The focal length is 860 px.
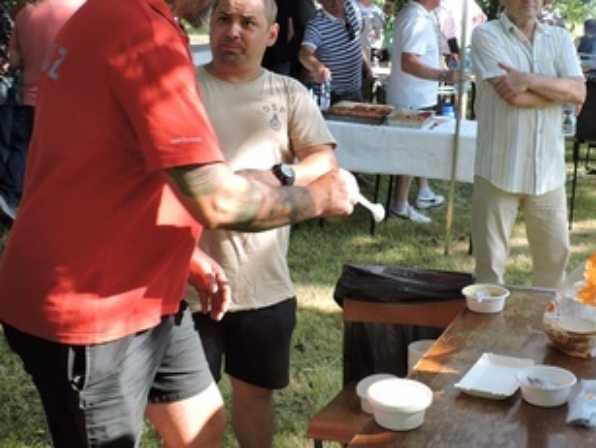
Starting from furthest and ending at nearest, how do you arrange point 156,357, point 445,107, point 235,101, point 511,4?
point 445,107 → point 511,4 → point 235,101 → point 156,357

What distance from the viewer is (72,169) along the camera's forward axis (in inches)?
77.8

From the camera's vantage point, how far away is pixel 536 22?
440cm

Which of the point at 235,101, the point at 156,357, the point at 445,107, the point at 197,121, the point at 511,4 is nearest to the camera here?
the point at 197,121

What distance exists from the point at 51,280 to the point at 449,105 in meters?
6.07

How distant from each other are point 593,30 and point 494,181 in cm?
1214

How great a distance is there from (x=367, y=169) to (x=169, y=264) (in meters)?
4.35

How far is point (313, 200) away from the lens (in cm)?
210

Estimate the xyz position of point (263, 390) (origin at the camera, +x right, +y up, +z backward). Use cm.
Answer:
(-12, -58, -311)

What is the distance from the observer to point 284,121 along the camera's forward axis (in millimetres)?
3053

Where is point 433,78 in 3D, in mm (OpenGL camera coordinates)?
(1164, 1246, -7180)

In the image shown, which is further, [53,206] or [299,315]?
[299,315]

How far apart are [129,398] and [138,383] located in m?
0.05

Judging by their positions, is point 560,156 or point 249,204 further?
point 560,156

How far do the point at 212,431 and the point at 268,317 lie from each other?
63cm

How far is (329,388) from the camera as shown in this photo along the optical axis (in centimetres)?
423

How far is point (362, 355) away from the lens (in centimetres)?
311

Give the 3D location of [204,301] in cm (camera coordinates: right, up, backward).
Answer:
(-28, -23, -272)

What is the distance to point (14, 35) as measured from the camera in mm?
6763

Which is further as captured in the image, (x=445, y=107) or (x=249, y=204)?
(x=445, y=107)

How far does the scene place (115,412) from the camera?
83.5 inches

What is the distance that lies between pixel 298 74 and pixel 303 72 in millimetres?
64

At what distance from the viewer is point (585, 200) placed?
26.7 ft
